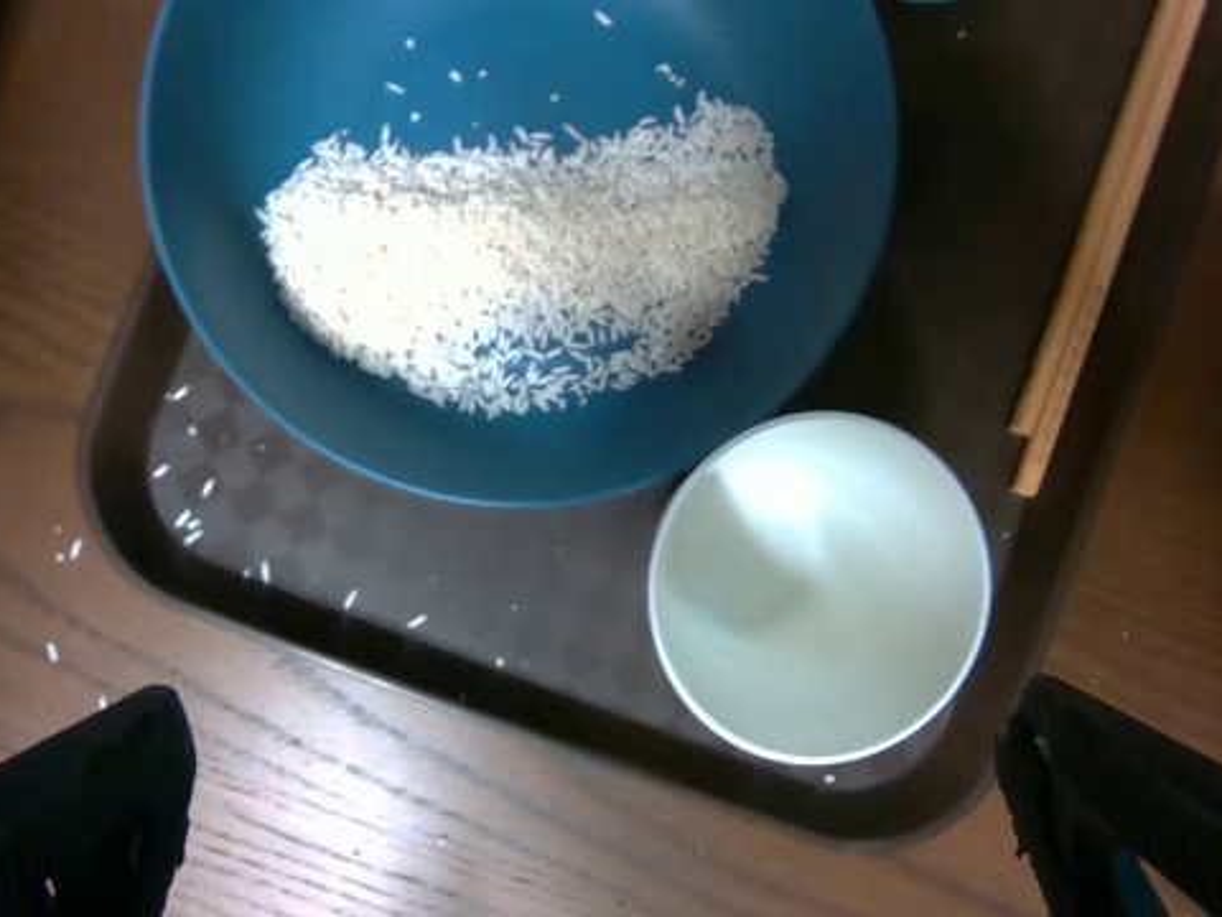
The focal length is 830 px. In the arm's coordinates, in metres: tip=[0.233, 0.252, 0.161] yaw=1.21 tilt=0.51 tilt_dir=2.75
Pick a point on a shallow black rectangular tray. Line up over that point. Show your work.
Shallow black rectangular tray: pixel (520, 576)
Going straight down, the gripper lands at: (575, 605)
Gap right in the picture ≈ -0.018 m
Gap up in the picture ≈ 0.009 m
Picture right, in the arm's axes = (cos(yaw), sin(yaw)) = (cos(1.21), sin(1.21)) = (0.353, 0.936)
Picture up, in the arm's axes = (-sin(yaw), cos(yaw)) = (-0.936, 0.353)
Move = gap right * picture right + gap up * picture up = -0.018 * (0.353, 0.936) + 0.009 * (-0.936, 0.353) = (-0.015, -0.014) m
Target = tip + move = (0.233, 0.252) + (-0.015, -0.014) = (0.218, 0.238) m
Length of the move = sqrt((-0.015)^2 + (-0.014)^2) = 0.021 m
Lined up to begin with (within 0.02 m)? 0.021 >= 0.02, so no
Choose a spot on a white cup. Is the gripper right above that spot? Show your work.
White cup: pixel (821, 571)
Going straight down, the gripper lands at: (575, 605)
Gap right in the picture ≈ 0.076 m
Gap up in the picture ≈ 0.012 m
Picture right, in the arm's axes = (cos(yaw), sin(yaw)) = (cos(1.21), sin(1.21)) = (0.353, 0.936)
Picture up, in the arm's axes = (-sin(yaw), cos(yaw)) = (-0.936, 0.353)
Move = gap right * picture right + gap up * picture up = 0.076 * (0.353, 0.936) + 0.012 * (-0.936, 0.353) = (0.016, 0.075) m
Target = tip + move = (0.233, 0.252) + (0.016, 0.075) = (0.249, 0.327) m
Length of the move = sqrt(0.016^2 + 0.075^2) = 0.077 m
Lined up (within 0.02 m)? 0.077 >= 0.02, so no
